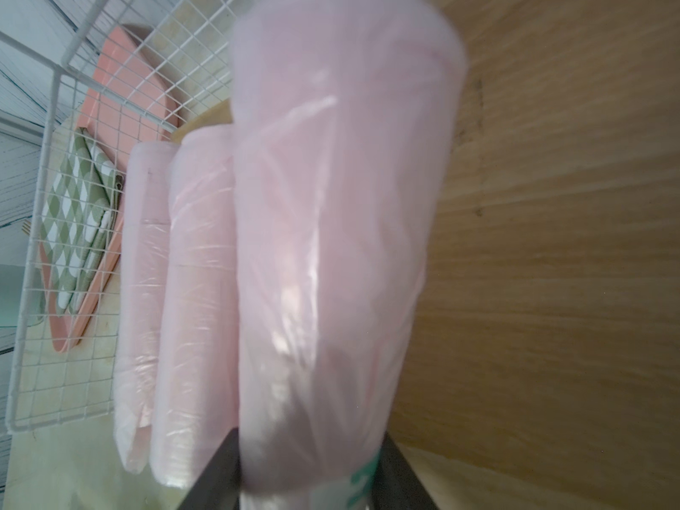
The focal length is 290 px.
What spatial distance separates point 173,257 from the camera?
0.350 feet

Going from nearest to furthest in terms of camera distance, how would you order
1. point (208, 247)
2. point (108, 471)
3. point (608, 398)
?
1. point (608, 398)
2. point (208, 247)
3. point (108, 471)

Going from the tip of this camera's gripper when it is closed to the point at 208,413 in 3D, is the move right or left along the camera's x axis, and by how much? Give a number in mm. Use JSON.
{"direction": "left", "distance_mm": 36}

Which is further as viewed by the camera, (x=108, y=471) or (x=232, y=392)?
(x=108, y=471)

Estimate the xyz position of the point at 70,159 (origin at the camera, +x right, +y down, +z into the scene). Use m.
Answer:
(-0.323, -0.107, 0.315)

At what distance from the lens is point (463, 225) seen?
0.334ft

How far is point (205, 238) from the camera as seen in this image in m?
0.102

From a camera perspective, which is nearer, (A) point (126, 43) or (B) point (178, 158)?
(B) point (178, 158)

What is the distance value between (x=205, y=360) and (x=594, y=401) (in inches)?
4.47

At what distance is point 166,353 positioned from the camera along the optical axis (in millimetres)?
99

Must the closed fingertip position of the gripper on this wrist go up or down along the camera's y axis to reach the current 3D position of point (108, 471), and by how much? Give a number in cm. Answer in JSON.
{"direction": "down", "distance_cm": 12.5}

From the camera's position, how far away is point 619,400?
7.8 cm

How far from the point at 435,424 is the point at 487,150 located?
0.086 metres

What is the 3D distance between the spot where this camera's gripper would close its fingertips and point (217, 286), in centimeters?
5.7

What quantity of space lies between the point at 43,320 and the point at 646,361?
575 mm

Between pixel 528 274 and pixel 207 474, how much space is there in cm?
10.2

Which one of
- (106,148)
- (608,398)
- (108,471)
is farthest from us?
(106,148)

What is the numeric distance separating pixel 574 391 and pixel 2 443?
2.557 ft

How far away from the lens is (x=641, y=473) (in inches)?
2.92

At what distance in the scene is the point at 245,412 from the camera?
0.073 meters

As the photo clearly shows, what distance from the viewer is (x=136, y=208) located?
13.6cm

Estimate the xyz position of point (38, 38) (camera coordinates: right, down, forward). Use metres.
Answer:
(-0.380, -0.254, 0.334)

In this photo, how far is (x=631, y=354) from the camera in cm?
7.8

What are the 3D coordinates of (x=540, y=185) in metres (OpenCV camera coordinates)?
(0.059, -0.019, 0.093)

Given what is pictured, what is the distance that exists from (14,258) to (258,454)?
0.670m

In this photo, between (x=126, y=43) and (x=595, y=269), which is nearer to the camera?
(x=595, y=269)

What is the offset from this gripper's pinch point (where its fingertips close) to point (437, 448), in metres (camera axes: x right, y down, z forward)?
(0.042, 0.004, 0.004)
